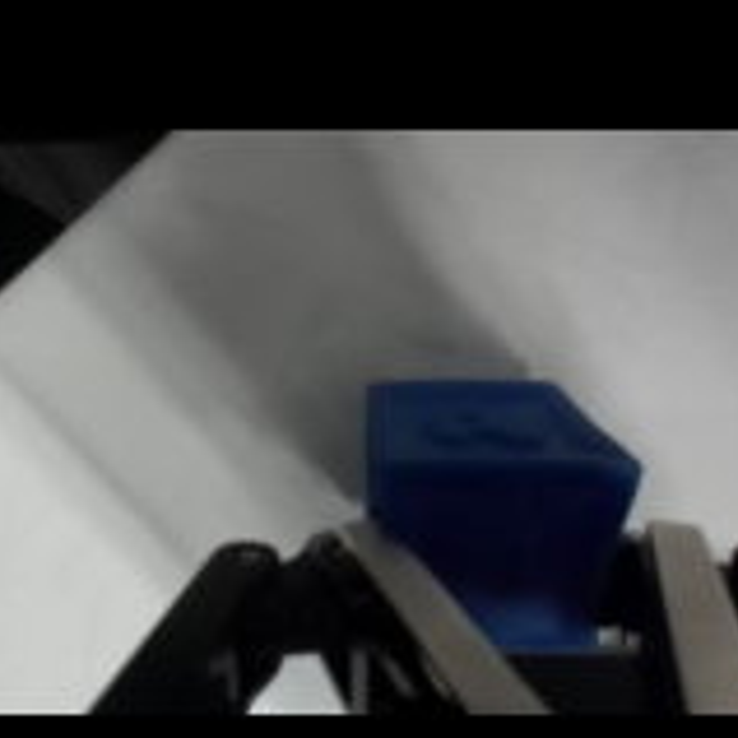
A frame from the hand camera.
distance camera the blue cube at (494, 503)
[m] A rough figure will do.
0.11 m.
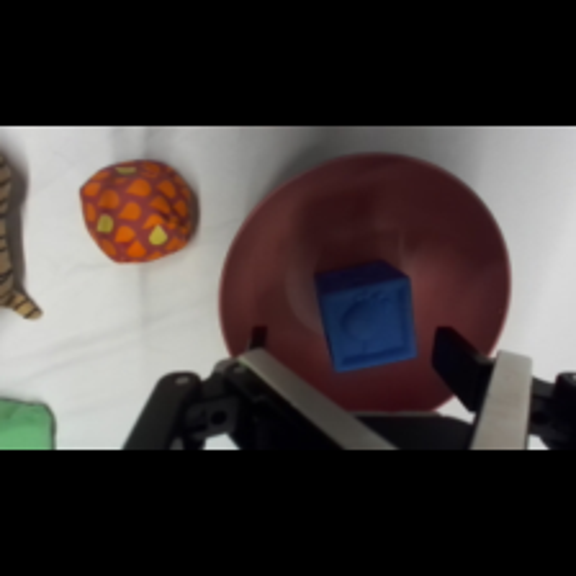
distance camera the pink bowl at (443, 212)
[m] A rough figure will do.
0.20 m.
